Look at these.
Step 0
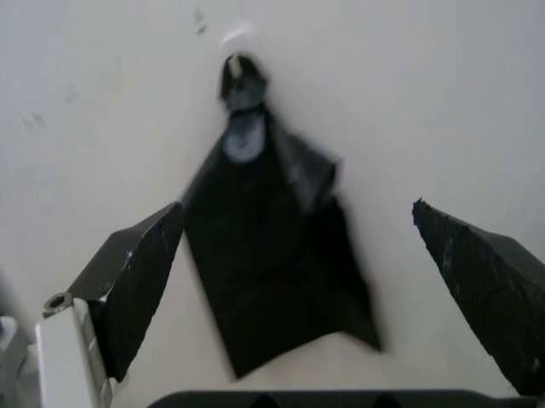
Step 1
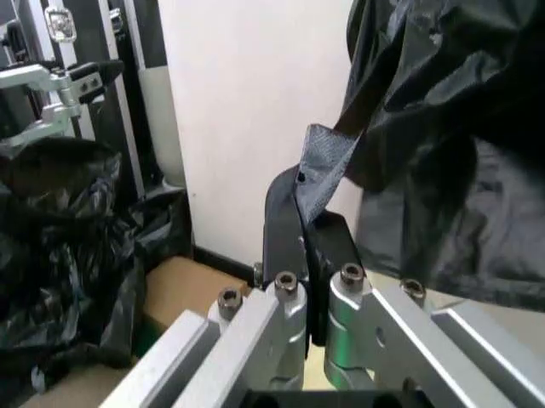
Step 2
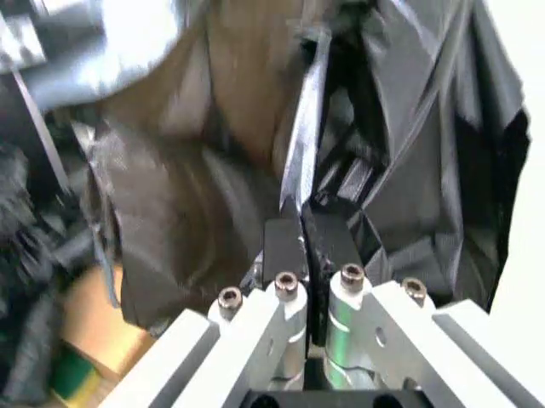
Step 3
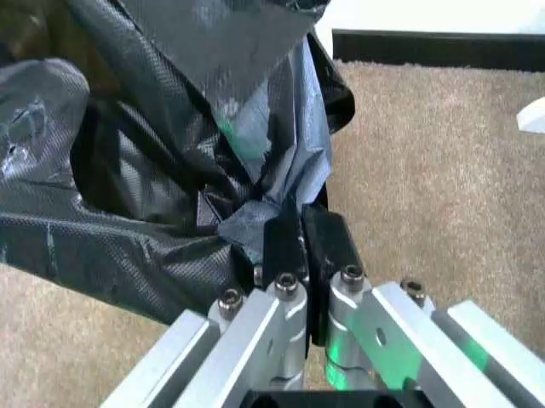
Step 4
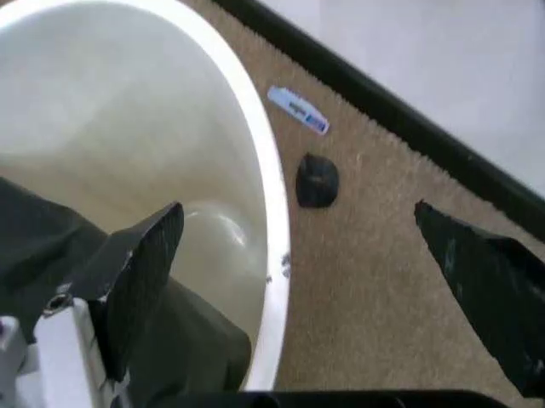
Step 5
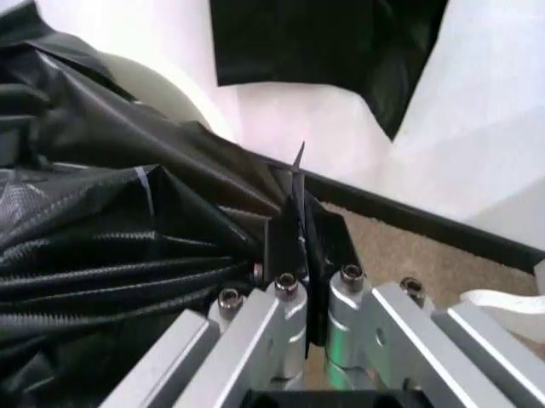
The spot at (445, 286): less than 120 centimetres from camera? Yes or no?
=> Yes.
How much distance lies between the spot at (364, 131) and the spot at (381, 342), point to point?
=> 42.1 centimetres.
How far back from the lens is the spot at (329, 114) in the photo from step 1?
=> 54.4 centimetres.
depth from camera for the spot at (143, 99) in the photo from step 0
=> 47.9 centimetres.
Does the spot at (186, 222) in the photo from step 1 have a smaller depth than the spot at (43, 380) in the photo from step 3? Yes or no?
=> No.
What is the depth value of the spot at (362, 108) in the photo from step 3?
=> 49.8 centimetres.
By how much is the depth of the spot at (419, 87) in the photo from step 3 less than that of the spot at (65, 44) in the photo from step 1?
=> 44.8 centimetres.
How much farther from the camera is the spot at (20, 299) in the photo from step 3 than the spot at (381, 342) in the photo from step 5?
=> 35.8 centimetres.
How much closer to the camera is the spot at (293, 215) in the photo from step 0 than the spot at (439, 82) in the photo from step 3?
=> 6.5 centimetres.
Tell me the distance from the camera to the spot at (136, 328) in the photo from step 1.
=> 61.6 centimetres.
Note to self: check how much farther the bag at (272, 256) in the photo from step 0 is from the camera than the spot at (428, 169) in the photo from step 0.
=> 6.4 centimetres.
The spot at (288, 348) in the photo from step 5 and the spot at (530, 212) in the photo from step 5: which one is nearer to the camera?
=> The spot at (288, 348) in the photo from step 5.
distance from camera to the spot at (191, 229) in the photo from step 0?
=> 46.4 centimetres.
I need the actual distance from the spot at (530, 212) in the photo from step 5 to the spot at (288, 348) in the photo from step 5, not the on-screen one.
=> 57.9 centimetres.
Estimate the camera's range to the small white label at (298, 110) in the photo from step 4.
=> 42.8 centimetres.
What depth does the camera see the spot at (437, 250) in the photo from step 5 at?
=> 55.0 centimetres.
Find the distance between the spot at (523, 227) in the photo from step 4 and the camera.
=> 35.9 centimetres.
